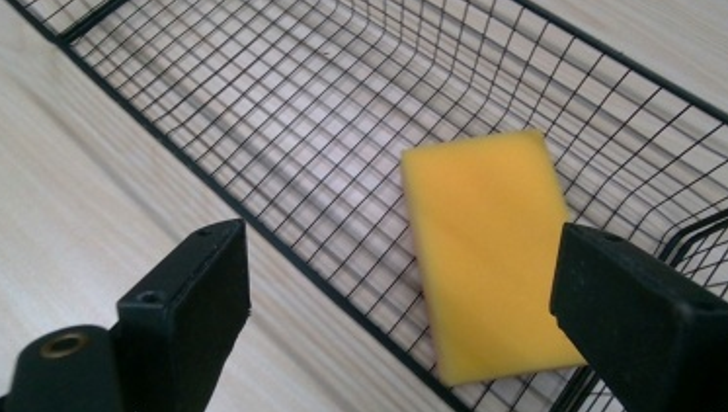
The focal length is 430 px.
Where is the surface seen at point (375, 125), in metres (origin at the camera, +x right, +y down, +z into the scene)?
(0.007, -0.046, 0.246)

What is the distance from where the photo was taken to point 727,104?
244 mm

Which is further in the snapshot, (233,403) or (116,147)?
(116,147)

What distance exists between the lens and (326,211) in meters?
0.230

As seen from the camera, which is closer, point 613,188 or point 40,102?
point 613,188

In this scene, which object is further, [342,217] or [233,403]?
[342,217]

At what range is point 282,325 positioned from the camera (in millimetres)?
210

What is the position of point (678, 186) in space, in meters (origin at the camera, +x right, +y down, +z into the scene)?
(0.169, -0.011, 0.228)

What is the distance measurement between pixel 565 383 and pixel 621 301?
145 millimetres

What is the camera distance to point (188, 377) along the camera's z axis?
68mm

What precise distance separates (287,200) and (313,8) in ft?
0.448

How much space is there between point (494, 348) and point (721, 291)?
0.128 m

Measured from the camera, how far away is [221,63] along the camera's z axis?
0.269 metres

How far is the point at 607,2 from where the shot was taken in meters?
0.273

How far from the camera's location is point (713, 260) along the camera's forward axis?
0.699 ft

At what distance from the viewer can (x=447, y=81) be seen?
25.8 cm

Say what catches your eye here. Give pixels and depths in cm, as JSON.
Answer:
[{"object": "sponge", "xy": [486, 250], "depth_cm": 18.5}]
